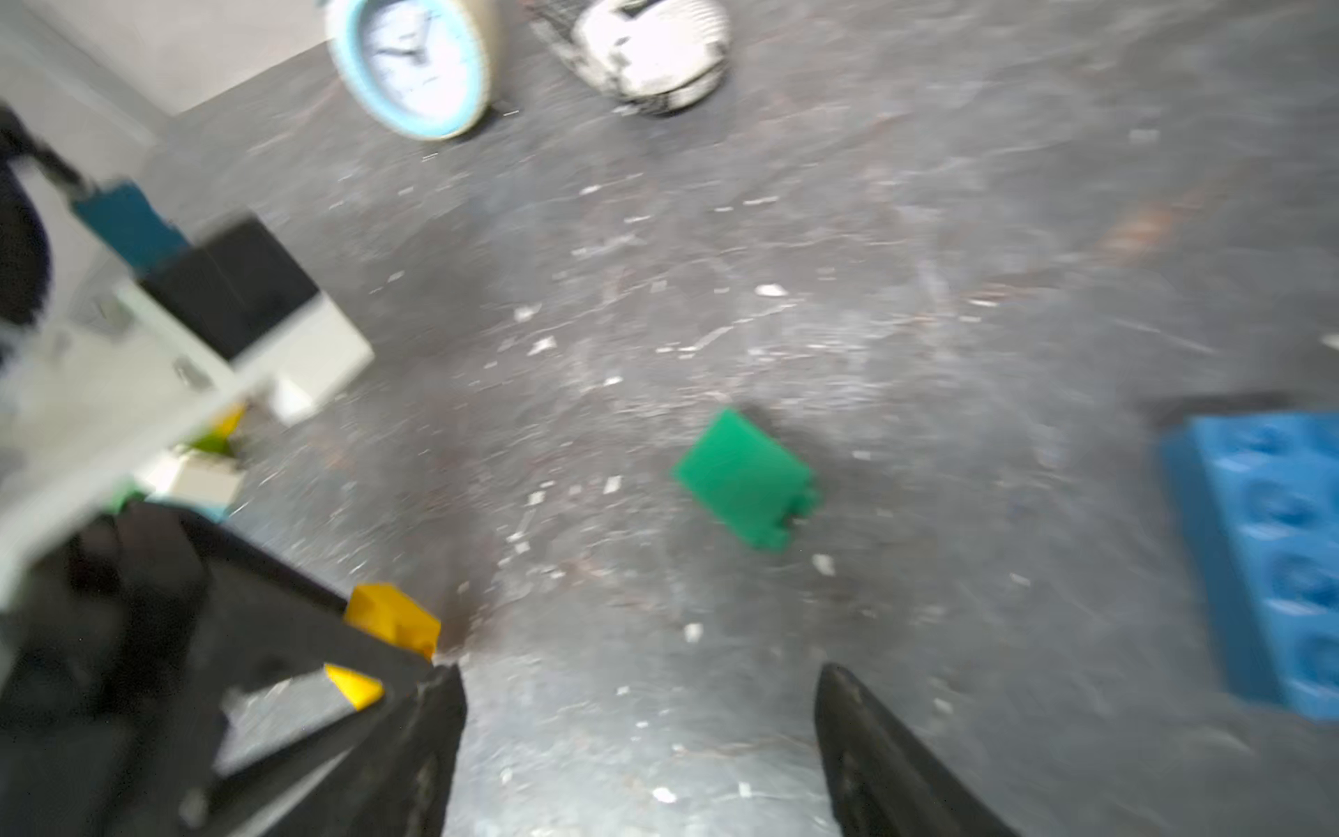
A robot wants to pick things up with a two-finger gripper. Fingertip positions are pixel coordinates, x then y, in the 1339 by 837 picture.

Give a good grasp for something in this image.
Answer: [[703, 545], [795, 425]]

